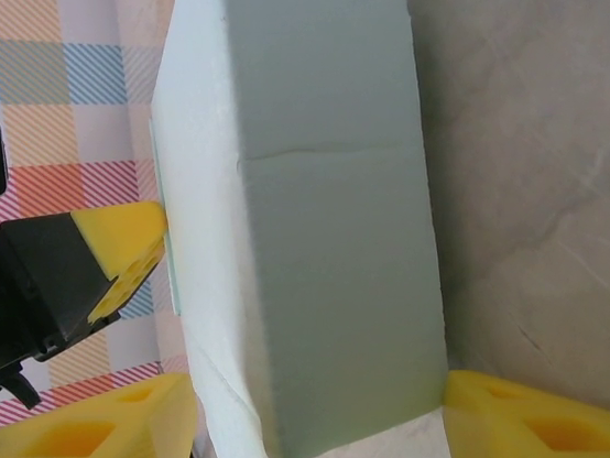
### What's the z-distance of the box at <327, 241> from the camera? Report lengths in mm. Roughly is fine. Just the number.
82

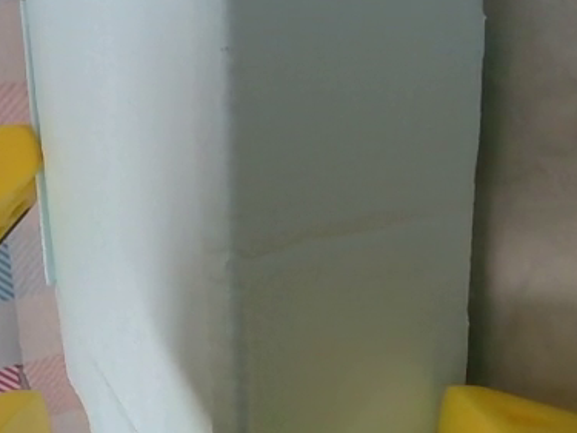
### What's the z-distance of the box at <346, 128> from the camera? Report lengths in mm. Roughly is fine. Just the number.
75

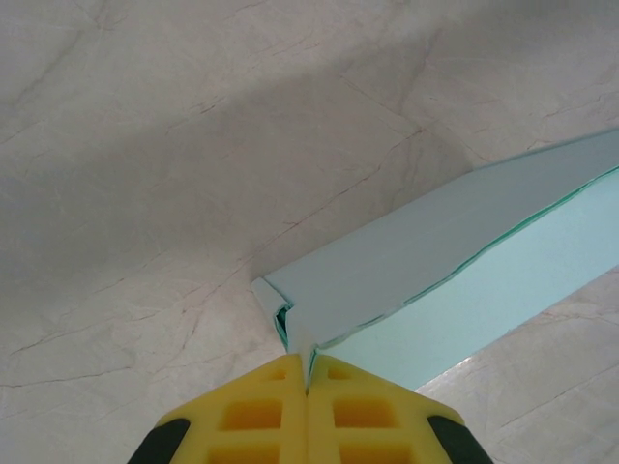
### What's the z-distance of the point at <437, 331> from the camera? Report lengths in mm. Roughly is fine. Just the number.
97

